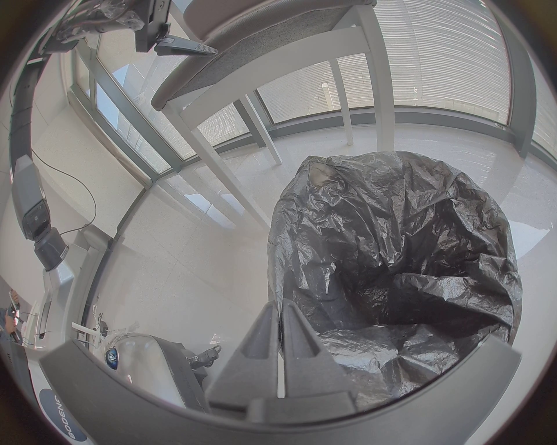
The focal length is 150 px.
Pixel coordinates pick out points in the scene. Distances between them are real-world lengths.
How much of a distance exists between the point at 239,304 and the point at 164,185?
202.5 centimetres

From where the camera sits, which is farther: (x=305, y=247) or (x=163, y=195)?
(x=163, y=195)

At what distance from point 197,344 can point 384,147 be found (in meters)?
0.682

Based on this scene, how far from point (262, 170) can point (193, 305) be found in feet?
2.172

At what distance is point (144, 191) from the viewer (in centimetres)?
230.5

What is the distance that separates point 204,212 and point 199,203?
13.1 cm

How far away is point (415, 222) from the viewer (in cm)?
13.1

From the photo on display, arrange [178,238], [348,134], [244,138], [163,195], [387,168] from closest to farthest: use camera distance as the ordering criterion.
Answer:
1. [387,168]
2. [348,134]
3. [178,238]
4. [244,138]
5. [163,195]

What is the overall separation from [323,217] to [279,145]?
0.782 meters

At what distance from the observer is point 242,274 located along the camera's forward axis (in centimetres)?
43.0

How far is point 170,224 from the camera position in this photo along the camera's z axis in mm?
880

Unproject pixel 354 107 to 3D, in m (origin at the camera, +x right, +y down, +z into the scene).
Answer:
(0.391, -0.586, 0.601)

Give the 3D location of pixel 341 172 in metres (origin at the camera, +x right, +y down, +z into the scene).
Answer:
(0.067, -0.052, 0.145)

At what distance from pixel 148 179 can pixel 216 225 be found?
2.918 meters

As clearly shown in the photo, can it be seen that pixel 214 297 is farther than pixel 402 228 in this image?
Yes

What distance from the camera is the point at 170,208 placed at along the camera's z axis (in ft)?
3.460

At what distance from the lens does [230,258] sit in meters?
0.487

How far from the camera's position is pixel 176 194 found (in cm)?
117.7

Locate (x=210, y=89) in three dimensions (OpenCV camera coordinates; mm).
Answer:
(-100, -198, 166)

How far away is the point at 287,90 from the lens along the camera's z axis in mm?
665

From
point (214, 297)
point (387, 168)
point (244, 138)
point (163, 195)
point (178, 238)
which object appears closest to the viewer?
point (387, 168)

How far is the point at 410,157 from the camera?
118 millimetres
